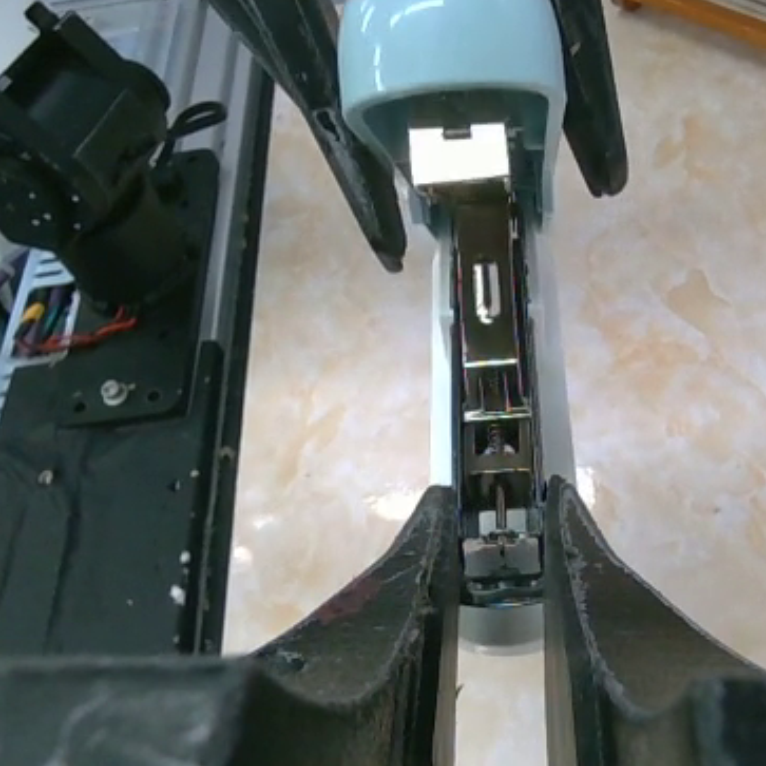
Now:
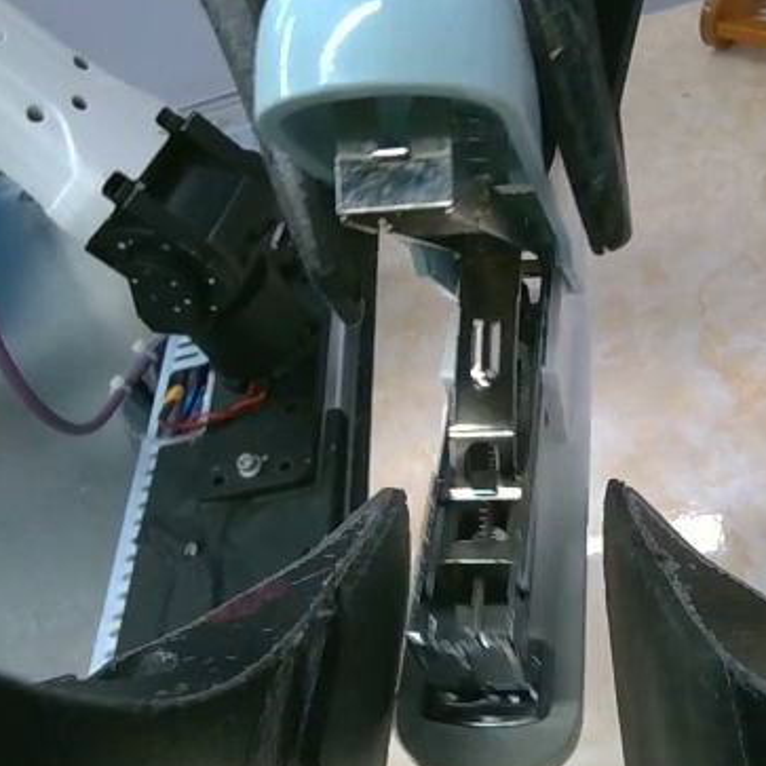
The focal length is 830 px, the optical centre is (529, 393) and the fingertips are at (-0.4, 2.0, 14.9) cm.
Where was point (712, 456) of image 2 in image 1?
[587, 412]
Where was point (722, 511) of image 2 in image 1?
[593, 465]
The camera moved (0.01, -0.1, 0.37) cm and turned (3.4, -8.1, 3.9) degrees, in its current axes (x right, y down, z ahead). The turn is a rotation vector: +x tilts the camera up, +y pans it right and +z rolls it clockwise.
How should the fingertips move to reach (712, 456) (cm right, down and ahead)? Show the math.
Match in image 1: (587, 412)
Lens distortion: small
Without the rotation = (587, 412) rotated by (-3.4, 8.1, -3.9) degrees = (710, 454)
Shift in x = 710 − 712 = -2 px, too small to triangulate
Depth ≈ 39.5 cm
Right of the camera = (x − centre x) × depth / focal length = (712 − 529) × 39.5 / 830 = 8.7 cm
Down from the camera = (y − centre y) × depth / focal length = (456 − 393) × 39.5 / 830 = 3.0 cm
Offset = (right, down, depth) − fingertips = (8.7, 3.0, 39.5) − (-0.4, 2.0, 14.9) = (9.1, 1.0, 24.6) cm
Between the fingers? no
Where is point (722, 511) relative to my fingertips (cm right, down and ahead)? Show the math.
Match in image 1: (593, 465)
Lens distortion: small
Without the rotation = (593, 465) rotated by (-3.4, 8.1, -3.9) degrees = (721, 508)
Shift in y = 508 − 511 = -3 px, too small to triangulate
Depth ≈ 37.8 cm
Right of the camera = (x − centre x) × depth / focal length = (722 − 529) × 37.8 / 830 = 8.8 cm
Down from the camera = (y − centre y) × depth / focal length = (511 − 393) × 37.8 / 830 = 5.4 cm
Offset = (right, down, depth) − fingertips = (8.8, 5.4, 37.8) − (-0.4, 2.0, 14.9) = (9.2, 3.4, 22.9) cm
Between the fingers? no
